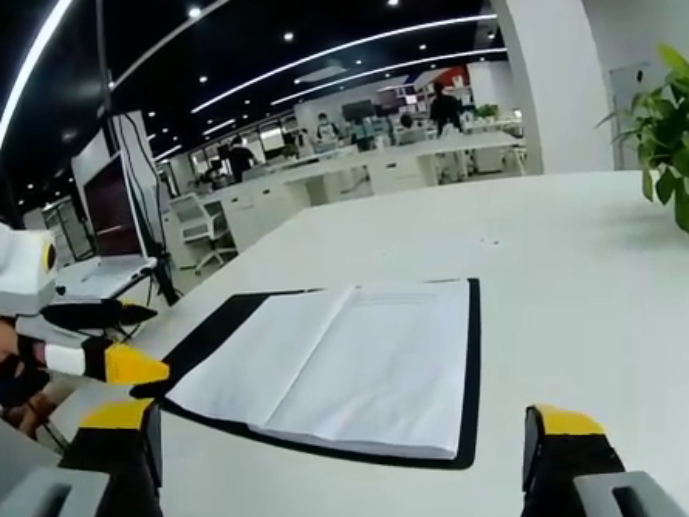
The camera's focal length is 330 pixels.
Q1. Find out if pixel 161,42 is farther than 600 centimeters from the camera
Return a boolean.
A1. False

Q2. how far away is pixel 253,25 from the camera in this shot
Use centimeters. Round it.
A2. 334 centimeters

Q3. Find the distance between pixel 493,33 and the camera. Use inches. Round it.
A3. 194 inches

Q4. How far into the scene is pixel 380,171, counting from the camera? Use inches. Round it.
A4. 98 inches

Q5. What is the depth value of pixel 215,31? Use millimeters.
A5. 3159 millimeters

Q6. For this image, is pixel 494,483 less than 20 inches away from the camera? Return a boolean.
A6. True

